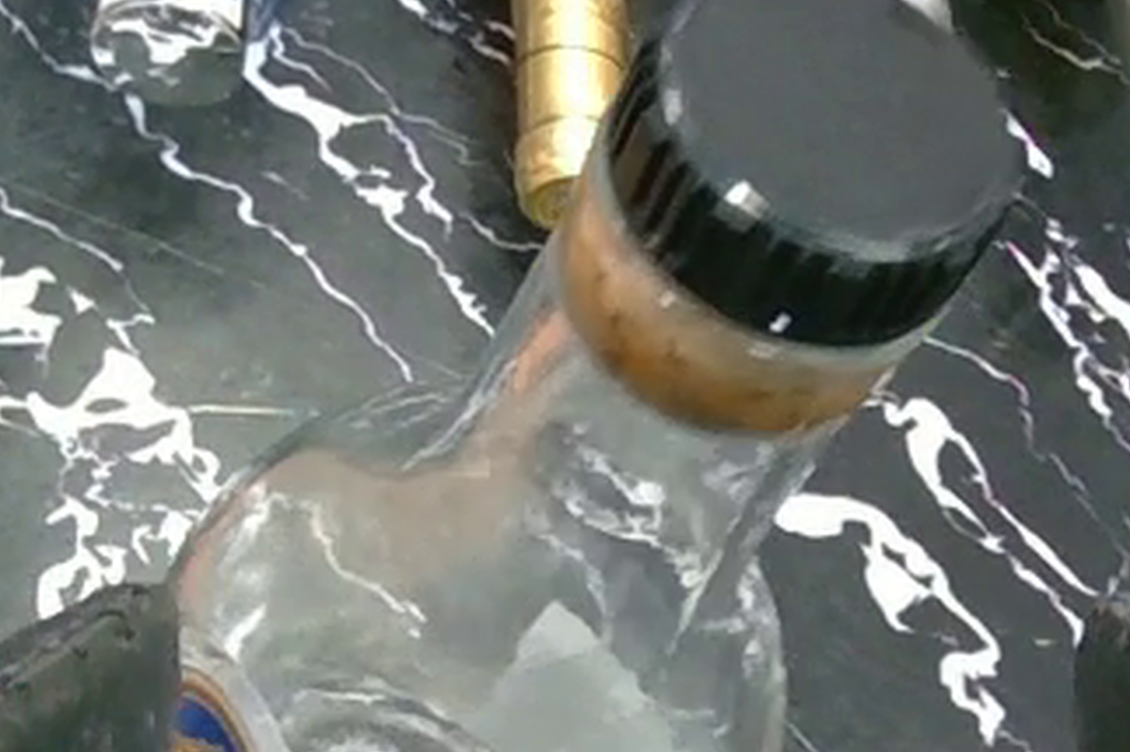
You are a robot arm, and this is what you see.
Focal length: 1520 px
Based on this photo, what's the distance between the black cap at x=809, y=152 and the bottle at x=481, y=673, in centimetres? Reply in plain English.
=> In the real scene, the black cap at x=809, y=152 and the bottle at x=481, y=673 are separated by 7.8 centimeters, point to point.
Estimate the distance from the camera to the bottle at x=481, y=673. (Unit: centimetres) Reply in plain English.
=> The image puts the bottle at x=481, y=673 at a depth of 15.9 centimeters.
Is the black cap at x=809, y=152 more than 5 centimeters in width?
=> no
If I'm looking through this camera, how far away is the black cap at x=809, y=152, in centimetres? Reply in plain English.
=> The black cap at x=809, y=152 is at a depth of 10.1 centimeters.
